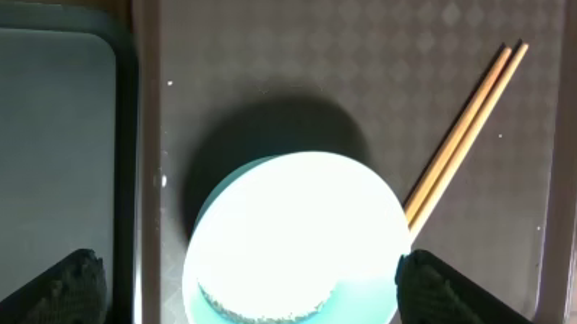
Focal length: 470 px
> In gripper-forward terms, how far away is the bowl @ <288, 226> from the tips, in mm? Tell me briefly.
143 mm in the pointing direction.
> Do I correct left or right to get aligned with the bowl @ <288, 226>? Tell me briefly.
Right, that's it.
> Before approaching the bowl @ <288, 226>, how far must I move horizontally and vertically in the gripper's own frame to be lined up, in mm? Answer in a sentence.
It's 23 mm to the right and 108 mm down in the gripper's frame.
